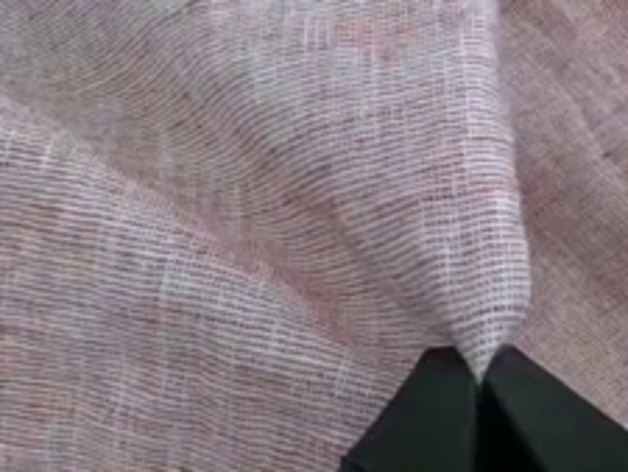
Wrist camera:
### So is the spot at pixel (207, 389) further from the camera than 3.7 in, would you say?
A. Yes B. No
A

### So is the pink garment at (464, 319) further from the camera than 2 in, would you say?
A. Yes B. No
A

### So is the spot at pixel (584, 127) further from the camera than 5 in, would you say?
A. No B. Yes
B

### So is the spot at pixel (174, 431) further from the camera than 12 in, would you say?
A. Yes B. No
B

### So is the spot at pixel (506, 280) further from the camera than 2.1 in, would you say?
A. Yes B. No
A

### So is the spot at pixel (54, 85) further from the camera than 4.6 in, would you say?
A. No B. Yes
B

